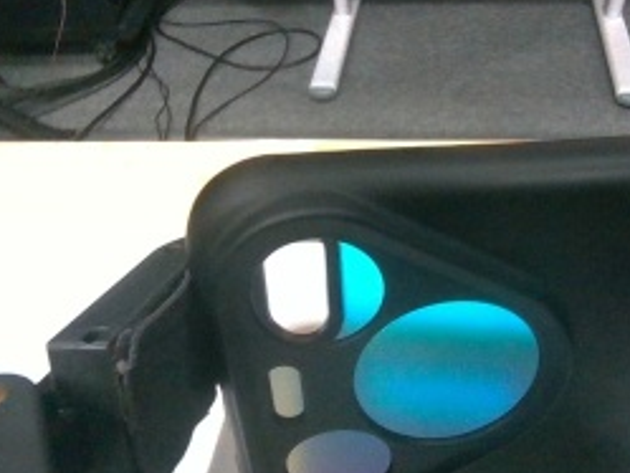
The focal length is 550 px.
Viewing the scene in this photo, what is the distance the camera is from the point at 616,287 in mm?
76

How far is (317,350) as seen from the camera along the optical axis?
0.270 feet

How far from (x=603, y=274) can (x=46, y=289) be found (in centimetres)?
26.8

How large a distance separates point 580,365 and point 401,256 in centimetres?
3.5

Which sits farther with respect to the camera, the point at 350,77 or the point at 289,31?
the point at 289,31

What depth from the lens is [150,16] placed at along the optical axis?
165.8 cm

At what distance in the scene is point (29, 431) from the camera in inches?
2.45

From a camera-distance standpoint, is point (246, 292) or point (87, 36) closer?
point (246, 292)

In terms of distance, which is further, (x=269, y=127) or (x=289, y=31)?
(x=289, y=31)

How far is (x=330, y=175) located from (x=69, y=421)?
0.143 feet

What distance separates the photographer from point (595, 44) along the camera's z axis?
1.397 m

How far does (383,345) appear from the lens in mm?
81

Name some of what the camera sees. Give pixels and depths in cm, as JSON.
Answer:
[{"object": "black phone case", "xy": [456, 347], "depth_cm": 8.1}]

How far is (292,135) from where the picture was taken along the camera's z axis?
4.367 ft

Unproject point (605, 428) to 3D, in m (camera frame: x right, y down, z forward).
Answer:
(0.049, 0.033, 0.087)

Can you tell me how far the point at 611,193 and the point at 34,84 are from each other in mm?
1645

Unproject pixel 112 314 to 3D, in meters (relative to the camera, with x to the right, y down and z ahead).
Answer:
(-0.025, 0.010, 0.074)

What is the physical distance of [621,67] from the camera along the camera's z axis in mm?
1265
